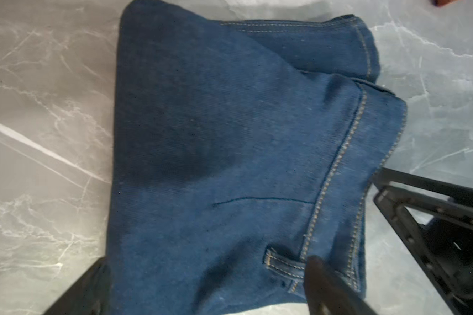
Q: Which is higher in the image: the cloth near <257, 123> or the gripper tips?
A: the cloth near <257, 123>
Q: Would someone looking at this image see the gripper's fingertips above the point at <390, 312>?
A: yes
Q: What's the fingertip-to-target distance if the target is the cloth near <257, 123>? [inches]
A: 3.1
